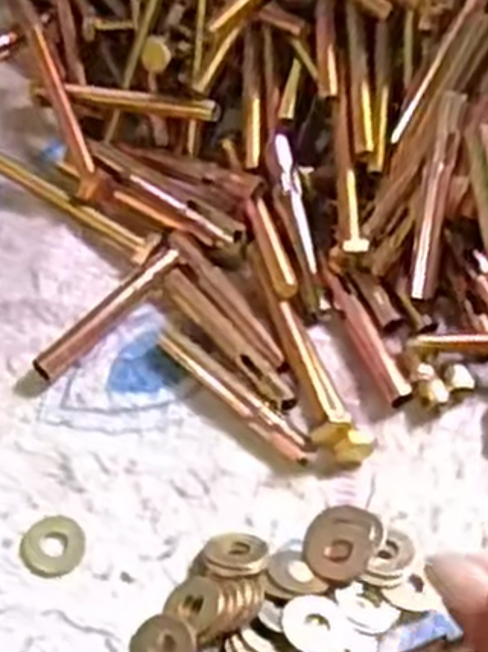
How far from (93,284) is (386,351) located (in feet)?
0.441

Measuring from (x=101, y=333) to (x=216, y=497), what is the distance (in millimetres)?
95

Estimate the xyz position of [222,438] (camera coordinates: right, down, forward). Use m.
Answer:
(-0.009, 0.047, 0.428)

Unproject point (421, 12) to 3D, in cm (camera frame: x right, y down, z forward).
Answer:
(7.5, -13.4, 47.1)

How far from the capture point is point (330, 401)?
427mm

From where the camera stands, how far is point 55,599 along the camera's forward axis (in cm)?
37.9

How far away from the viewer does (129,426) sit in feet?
1.407

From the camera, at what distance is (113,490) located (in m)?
0.411

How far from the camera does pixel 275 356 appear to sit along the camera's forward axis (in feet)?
1.451

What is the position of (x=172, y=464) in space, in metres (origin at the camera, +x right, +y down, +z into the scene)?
(-0.030, 0.057, 0.419)

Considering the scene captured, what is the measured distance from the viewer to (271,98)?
1.637 feet

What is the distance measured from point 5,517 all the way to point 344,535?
0.135 m

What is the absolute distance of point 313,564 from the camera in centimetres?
39.1

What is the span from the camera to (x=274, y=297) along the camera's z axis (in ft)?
1.472

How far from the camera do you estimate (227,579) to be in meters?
0.381
